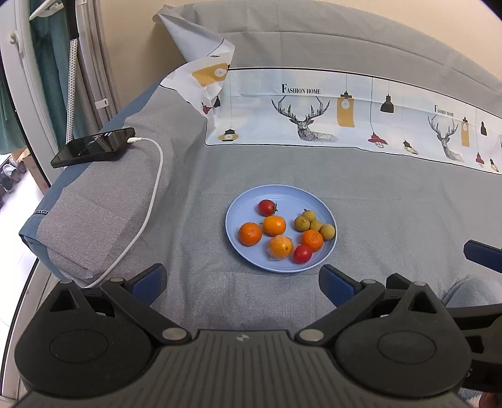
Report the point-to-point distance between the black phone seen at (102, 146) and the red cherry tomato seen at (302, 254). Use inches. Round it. 14 inches
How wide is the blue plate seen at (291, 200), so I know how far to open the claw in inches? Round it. 8 inches
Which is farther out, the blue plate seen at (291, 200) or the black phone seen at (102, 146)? the blue plate
